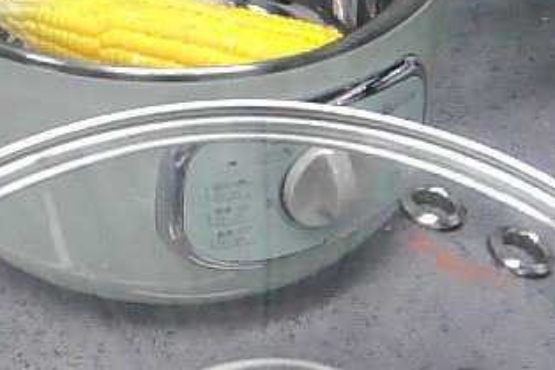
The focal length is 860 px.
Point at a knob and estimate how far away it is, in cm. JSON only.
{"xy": [320, 192], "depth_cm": 33.3}
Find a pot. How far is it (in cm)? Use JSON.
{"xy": [163, 225], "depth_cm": 33.4}
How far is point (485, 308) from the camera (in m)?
0.41
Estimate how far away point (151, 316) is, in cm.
39.6
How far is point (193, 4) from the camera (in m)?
0.40
